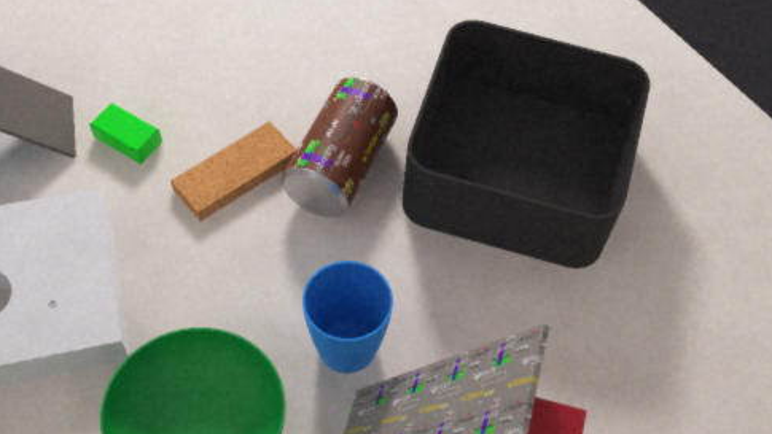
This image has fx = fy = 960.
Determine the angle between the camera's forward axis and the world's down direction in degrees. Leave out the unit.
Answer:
32
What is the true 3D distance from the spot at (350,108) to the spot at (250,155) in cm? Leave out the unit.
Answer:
10.7
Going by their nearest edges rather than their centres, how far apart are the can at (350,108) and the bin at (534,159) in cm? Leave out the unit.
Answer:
2.6
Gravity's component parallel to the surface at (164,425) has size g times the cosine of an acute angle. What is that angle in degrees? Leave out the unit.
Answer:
89
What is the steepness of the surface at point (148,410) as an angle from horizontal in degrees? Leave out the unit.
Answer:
33
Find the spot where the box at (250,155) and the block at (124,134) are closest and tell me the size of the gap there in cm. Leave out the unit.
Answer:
4.2
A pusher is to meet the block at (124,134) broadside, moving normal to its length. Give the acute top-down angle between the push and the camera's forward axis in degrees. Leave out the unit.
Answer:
32
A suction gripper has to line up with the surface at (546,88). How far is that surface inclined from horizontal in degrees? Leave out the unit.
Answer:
90
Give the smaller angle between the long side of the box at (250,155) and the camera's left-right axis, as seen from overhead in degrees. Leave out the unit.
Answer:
40
